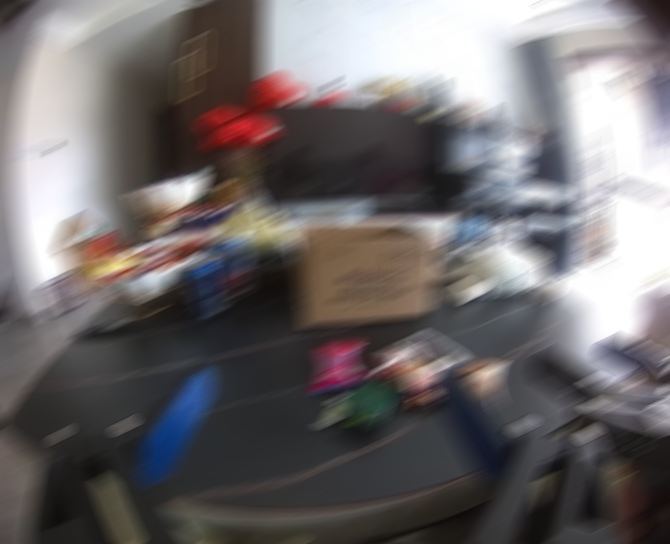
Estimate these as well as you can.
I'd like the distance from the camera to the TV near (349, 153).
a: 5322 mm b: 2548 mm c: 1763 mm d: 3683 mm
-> c
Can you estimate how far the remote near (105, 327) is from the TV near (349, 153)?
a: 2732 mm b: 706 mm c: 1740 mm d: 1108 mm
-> c
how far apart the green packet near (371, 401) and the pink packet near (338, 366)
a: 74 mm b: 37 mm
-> a
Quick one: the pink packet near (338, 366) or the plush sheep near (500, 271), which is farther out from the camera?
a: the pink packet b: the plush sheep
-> b
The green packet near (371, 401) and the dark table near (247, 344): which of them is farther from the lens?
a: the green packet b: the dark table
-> b
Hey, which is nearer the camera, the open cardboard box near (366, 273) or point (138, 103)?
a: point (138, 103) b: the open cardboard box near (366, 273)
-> b
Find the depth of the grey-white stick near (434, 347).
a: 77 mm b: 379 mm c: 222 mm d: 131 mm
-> b
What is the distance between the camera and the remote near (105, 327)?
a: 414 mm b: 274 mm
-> a
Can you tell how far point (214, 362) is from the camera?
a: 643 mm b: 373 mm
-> b
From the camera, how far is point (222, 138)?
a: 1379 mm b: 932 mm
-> a
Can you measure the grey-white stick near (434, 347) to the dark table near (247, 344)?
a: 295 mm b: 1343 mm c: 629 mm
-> a
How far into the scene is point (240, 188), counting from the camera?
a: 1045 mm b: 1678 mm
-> b
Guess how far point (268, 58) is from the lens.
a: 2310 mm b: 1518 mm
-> b
